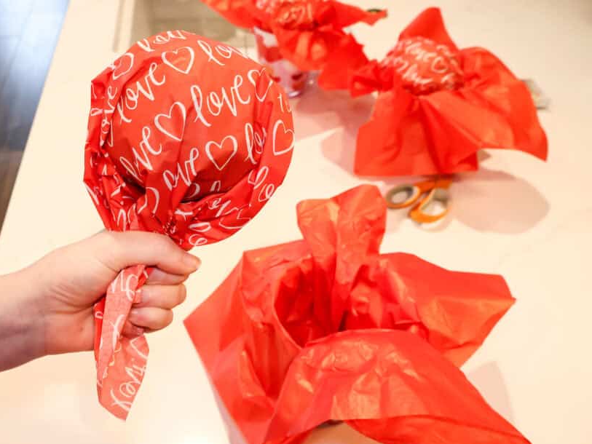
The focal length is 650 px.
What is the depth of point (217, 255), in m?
0.654
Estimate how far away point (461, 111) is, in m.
0.648
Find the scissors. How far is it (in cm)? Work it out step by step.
Location: (422, 198)
Opposite edges: (387, 202), (448, 195)
Size in the image = sqrt((448 - 387)^2 + (202 - 195)^2) = 61 px
True size: about 6.5 cm
Depth = focal length * true size / size in the image = 650 * 6.5 / 61 = 69.3 cm
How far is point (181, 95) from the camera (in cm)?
41.8
